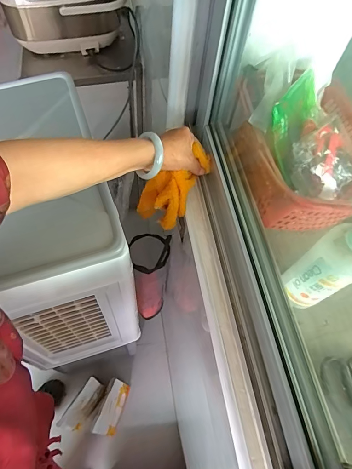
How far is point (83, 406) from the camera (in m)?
1.145
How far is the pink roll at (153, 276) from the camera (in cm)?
87.0
